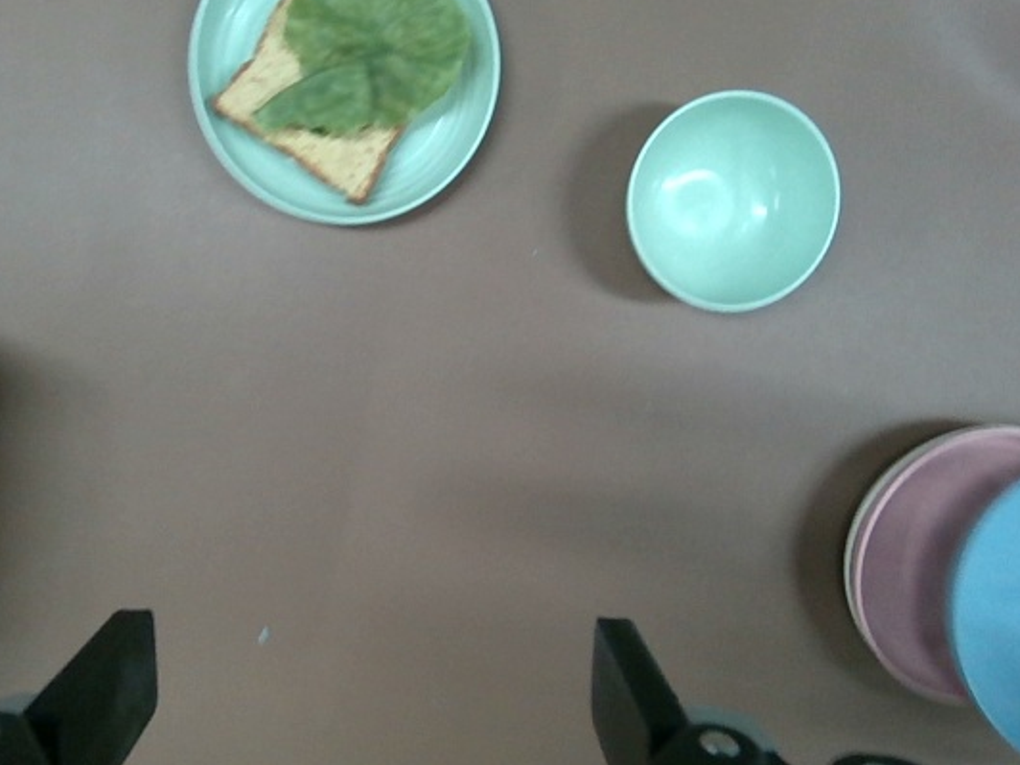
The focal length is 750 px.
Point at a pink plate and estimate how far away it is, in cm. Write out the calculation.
Pixel: (921, 510)
Edge pixels: (892, 674), (959, 431)
Size in pixels = √((959 - 892)² + (674 - 431)²) = 252 px
Actual size ≈ 17.5 cm
Distance = focal length × actual size / size in pixels = 750 × 17.5 / 252 = 52.1 cm
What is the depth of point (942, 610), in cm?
46.1
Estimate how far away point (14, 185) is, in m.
0.501
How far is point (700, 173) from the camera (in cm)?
49.8
